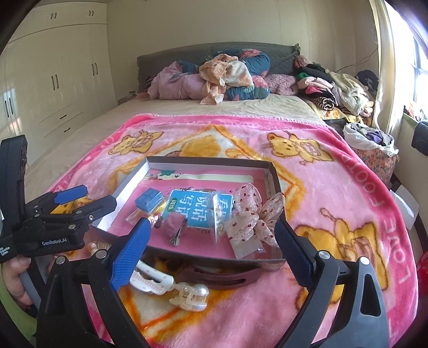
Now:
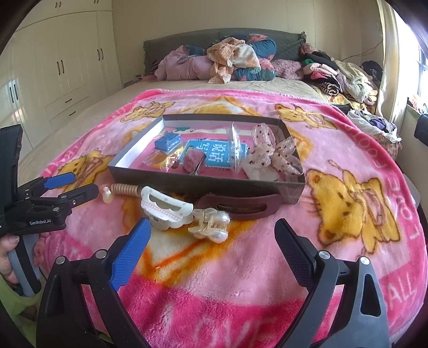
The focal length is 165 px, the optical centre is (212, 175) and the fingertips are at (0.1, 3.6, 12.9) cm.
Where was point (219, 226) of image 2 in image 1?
[198, 299]
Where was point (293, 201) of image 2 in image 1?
[275, 269]
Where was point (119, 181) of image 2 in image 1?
[104, 240]
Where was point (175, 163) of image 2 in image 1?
[158, 221]
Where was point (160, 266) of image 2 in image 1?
[148, 326]
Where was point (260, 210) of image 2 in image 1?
[240, 282]
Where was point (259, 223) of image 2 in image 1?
[238, 293]
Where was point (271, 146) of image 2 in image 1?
[256, 214]
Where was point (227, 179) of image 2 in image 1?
[207, 257]
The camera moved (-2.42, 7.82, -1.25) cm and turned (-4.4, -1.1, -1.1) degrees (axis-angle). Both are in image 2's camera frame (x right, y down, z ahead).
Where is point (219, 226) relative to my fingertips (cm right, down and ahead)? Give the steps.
Same point in image 1: (198, 299)
Lens distortion: too large to triangulate
Estimated depth ≈ 17.6 cm
Right of the camera ≈ 0.8 cm
Down from the camera ≈ 5.6 cm
From the fingertips = (right, down, depth) - fingertips = (0.8, 5.6, 17.6) - (0.1, 3.6, 12.9) = (0.7, 2.0, 4.7) cm
Between the fingers? no
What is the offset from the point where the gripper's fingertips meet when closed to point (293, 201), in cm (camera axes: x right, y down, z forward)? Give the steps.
Same point in image 1: (275, 269)
Lens distortion: too large to triangulate
Estimated depth ≈ 20.2 cm
Right of the camera ≈ 11.0 cm
Down from the camera ≈ 3.5 cm
From the fingertips = (right, down, depth) - fingertips = (11.0, 3.5, 20.2) - (0.1, 3.6, 12.9) = (10.9, -0.1, 7.3) cm
Between the fingers? no
